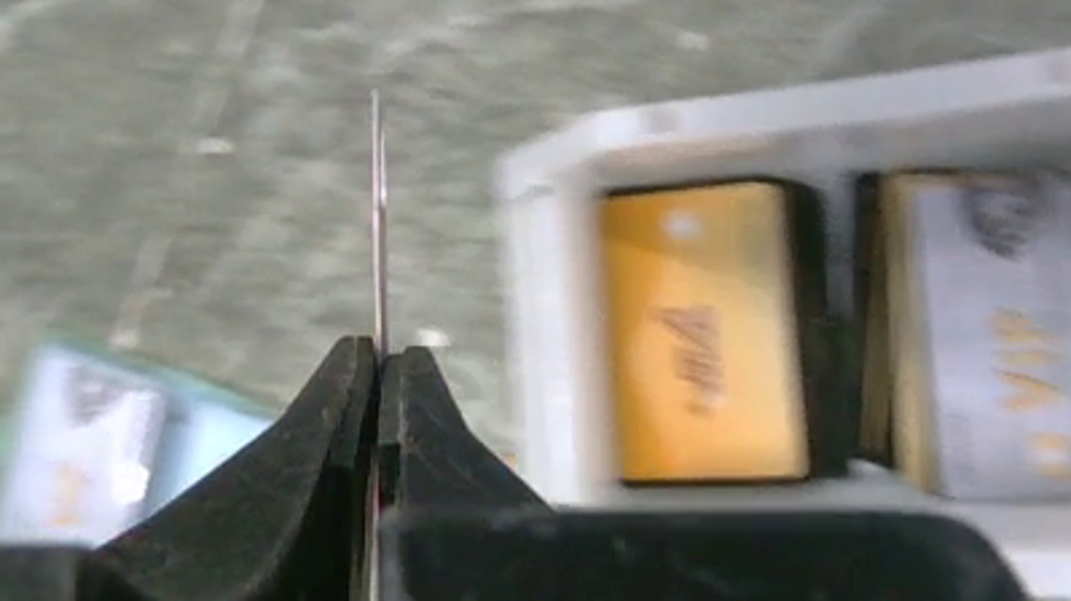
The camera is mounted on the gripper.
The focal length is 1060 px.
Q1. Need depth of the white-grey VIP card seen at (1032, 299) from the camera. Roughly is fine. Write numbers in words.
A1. twenty-eight centimetres

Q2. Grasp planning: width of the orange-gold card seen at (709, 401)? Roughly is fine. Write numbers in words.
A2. five centimetres

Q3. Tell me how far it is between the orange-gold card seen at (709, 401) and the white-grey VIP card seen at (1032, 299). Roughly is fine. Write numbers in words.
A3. nine centimetres

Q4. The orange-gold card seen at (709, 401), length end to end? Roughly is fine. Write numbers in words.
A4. nine centimetres

